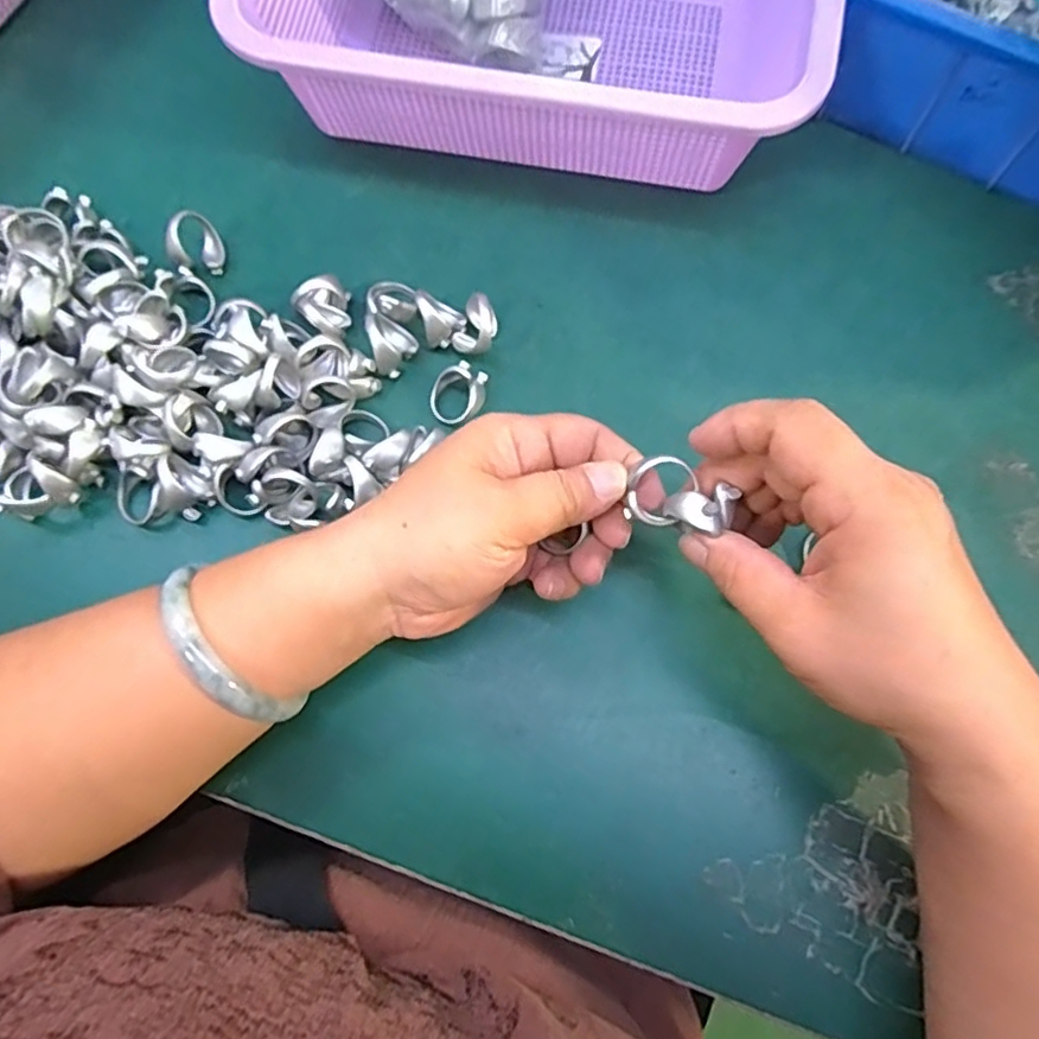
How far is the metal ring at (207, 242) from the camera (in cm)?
34.0
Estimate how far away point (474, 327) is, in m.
0.32
